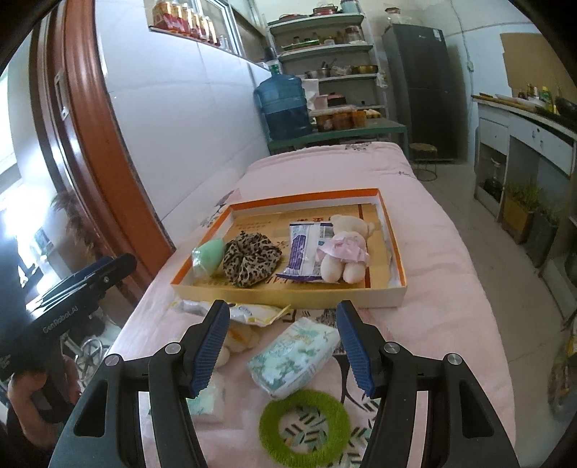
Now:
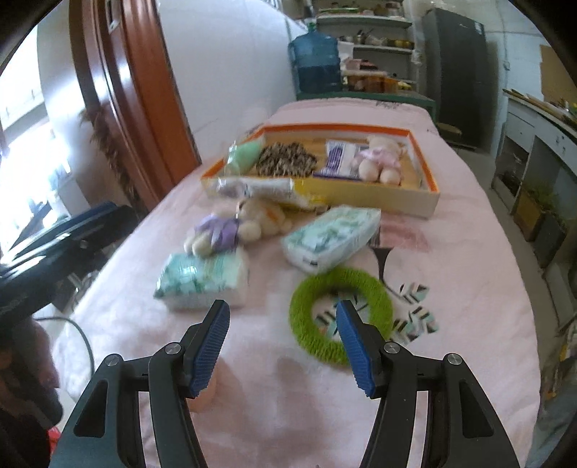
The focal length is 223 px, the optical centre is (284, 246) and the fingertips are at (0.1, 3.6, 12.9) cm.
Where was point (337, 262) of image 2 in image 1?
[295, 390]
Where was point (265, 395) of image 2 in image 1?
out of view
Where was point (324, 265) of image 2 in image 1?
[282, 396]
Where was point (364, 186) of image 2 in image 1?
[325, 292]
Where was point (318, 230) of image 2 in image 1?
[277, 361]
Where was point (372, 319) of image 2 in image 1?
[329, 439]
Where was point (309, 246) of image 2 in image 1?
[268, 380]
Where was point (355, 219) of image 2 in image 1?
[311, 344]
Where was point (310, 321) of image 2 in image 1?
[277, 437]
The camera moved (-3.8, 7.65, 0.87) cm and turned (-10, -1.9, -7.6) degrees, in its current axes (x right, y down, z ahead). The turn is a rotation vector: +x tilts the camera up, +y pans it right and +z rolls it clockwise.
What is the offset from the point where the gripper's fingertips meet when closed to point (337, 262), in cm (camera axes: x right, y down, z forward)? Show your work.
Same point in image 1: (295, 390)
Lens distortion: too large to triangulate
Depth by eye ≈ 16.1 cm
Right of the camera = (x − centre x) × depth ÷ focal length = (337 − 284) × 16.1 ÷ 223 = 3.8 cm
Down from the camera = (y − centre y) × depth ÷ focal length = (262 − 246) × 16.1 ÷ 223 = 1.2 cm
From the fingertips = (right, down, depth) − fingertips = (3.8, 1.2, 16.1) − (0.1, 3.6, 12.9) = (3.7, -2.4, 3.2) cm
Would closing now pinch that exact spot? no
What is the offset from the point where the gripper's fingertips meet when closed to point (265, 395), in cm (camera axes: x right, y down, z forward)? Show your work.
Same point in image 1: out of view, so can't triangulate
Depth by eye ≈ 12.0 cm
Right of the camera ≈ -1.2 cm
Down from the camera ≈ 9.6 cm
From the fingertips = (right, down, depth) − fingertips = (-1.2, 9.6, 12.0) − (0.1, 3.6, 12.9) = (-1.3, 6.0, -0.9) cm
Would closing now pinch that exact spot? no
